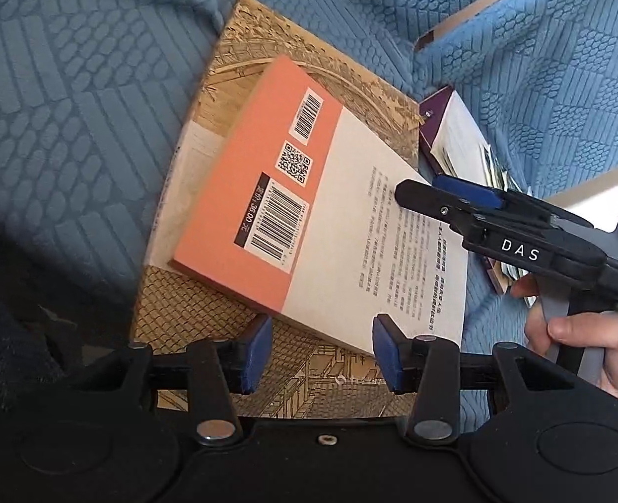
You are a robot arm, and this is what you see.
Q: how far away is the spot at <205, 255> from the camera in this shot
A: ~15 cm
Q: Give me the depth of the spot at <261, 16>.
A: ~23 cm
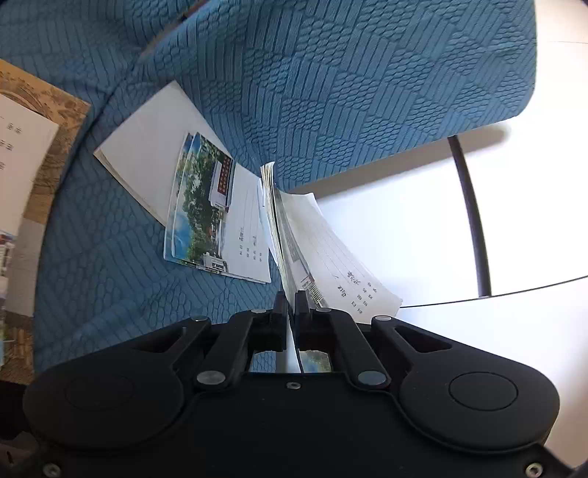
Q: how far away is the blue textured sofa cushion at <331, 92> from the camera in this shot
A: ~34 cm
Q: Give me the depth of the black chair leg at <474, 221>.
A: ~43 cm
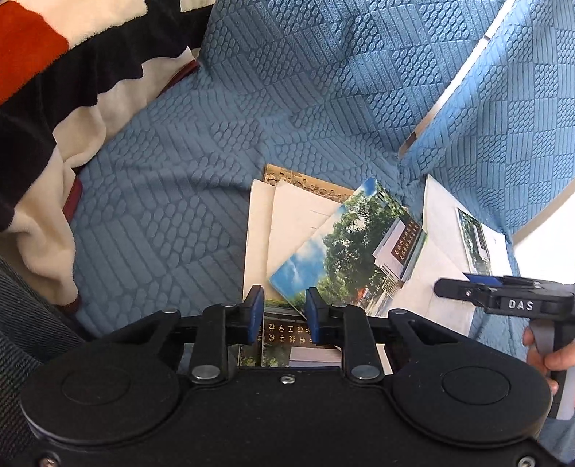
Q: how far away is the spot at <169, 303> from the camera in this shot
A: ~18 cm
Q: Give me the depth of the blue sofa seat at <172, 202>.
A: ~22 cm
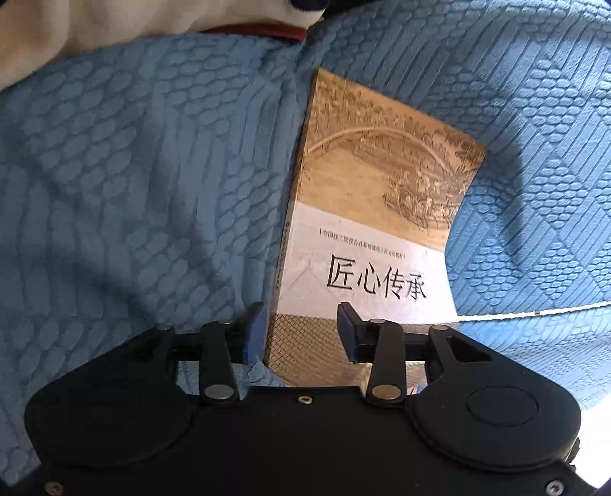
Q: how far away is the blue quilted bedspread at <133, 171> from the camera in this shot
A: ~12 cm
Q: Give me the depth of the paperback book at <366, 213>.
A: ~24 cm
